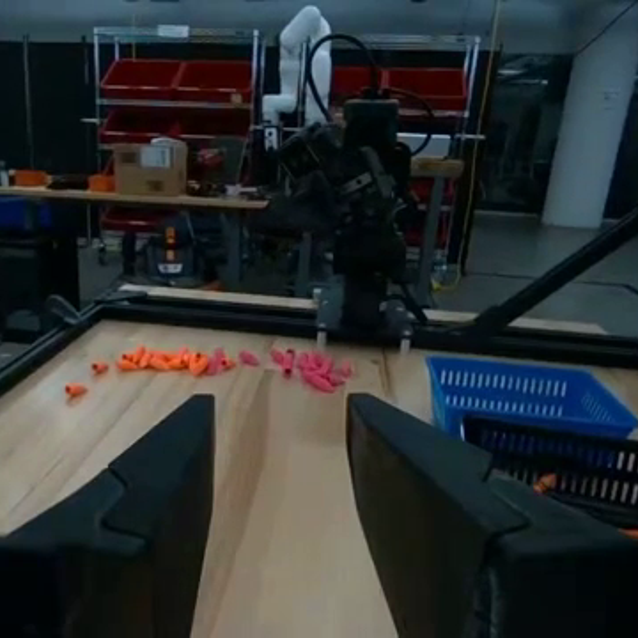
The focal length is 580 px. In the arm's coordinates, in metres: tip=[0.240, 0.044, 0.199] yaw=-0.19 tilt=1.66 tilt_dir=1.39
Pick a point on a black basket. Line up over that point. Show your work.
Black basket: at (631, 481)
Where the gripper would land: below the image
Gap right in the image ≈ 0.291 m
Gap up in the image ≈ 0.286 m
Image right, in the arm's axes = (cos(yaw), sin(yaw)) = (cos(-0.19), sin(-0.19)) = (0.982, -0.189)
Image up, in the arm's axes = (-sin(yaw), cos(yaw)) = (0.189, 0.982)
Move = gap right · image right + gap up · image up = 0.291 · (0.982, -0.189) + 0.286 · (0.189, 0.982) = (0.340, 0.226) m
Target = tip + move = (0.240, 0.044) + (0.340, 0.226) = (0.580, 0.270) m
Length of the move = √(0.340² + 0.226²) = 0.408 m
Lined up before the move (within 0.02 m)? 0.408 ≥ 0.02, so no
